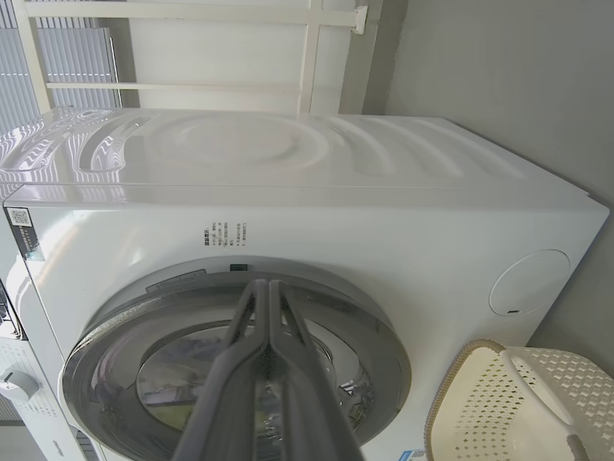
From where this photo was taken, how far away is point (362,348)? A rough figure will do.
17 inches
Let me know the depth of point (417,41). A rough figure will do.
33 inches
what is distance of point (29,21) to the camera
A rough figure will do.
28 inches
